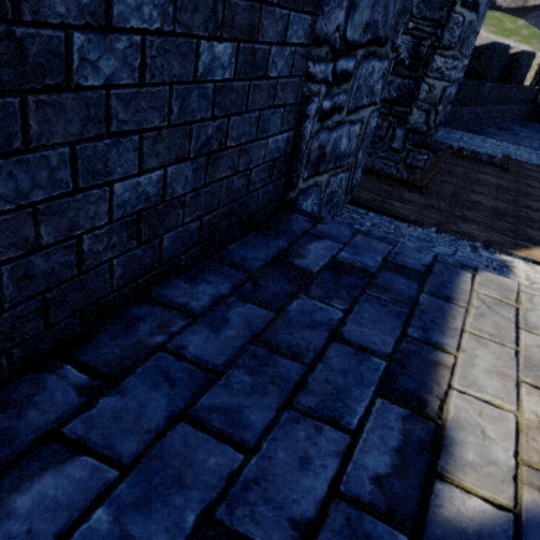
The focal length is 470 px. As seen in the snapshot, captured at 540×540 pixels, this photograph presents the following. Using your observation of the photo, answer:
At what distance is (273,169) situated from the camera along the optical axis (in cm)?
306

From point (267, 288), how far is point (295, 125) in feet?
4.14

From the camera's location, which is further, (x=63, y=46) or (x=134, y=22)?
(x=134, y=22)

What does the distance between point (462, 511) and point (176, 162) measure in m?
1.67

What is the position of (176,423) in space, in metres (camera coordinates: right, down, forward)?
(-0.30, 0.50, 1.45)

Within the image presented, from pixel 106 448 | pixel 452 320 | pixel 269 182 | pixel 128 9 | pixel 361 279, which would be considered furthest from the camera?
pixel 269 182

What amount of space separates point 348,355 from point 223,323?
1.79 ft

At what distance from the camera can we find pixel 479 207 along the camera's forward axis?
245 inches

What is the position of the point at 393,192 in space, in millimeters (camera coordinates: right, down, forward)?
(1534, -906, 6082)

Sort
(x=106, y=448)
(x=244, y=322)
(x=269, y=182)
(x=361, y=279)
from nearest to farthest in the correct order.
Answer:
(x=106, y=448), (x=244, y=322), (x=361, y=279), (x=269, y=182)

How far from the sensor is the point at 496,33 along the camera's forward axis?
71.5 meters

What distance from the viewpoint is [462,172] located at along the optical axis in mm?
7936

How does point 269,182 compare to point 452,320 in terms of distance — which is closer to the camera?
point 452,320

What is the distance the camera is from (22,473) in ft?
3.90

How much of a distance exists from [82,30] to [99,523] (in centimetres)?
133

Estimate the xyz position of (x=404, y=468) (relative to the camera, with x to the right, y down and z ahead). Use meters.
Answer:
(0.44, 0.65, 1.46)

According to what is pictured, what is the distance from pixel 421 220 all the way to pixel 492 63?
33.9 ft

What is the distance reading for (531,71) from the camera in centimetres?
1763

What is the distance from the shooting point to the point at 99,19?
1.45 meters

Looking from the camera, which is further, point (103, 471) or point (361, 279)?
point (361, 279)

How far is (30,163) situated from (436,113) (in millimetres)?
10014

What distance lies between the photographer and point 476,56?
1336 centimetres

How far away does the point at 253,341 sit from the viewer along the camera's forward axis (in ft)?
6.23
